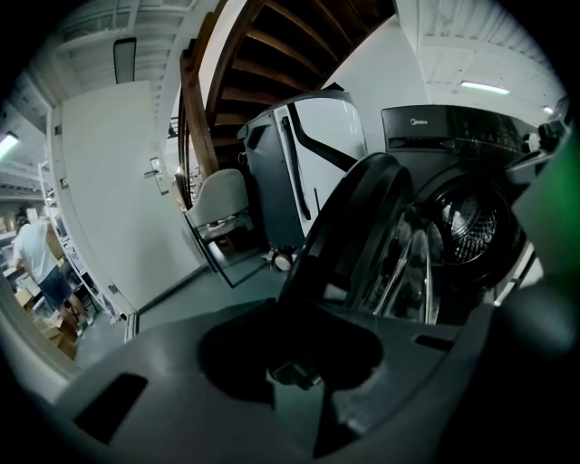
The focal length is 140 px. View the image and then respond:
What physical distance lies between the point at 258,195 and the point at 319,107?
1.887 ft

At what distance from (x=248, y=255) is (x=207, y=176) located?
87.6 centimetres

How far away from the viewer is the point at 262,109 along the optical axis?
1.211 metres

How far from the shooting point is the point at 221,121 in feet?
3.399

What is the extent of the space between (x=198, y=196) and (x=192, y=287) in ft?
2.895

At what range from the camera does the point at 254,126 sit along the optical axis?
0.616m

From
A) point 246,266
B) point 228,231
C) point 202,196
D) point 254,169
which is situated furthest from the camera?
point 246,266

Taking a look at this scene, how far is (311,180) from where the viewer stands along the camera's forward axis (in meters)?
0.622

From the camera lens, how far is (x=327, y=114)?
46.9 centimetres

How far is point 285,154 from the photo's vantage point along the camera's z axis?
614mm

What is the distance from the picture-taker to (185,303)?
0.881 metres

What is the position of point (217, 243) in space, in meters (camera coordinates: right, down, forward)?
(-0.977, 0.152, 1.757)

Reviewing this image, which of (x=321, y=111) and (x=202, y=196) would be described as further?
(x=202, y=196)

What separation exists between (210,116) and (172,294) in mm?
1687

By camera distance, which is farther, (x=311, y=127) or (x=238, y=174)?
(x=238, y=174)

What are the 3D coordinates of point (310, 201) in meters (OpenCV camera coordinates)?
(0.112, -0.154, 0.668)

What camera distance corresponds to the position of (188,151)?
4.742ft
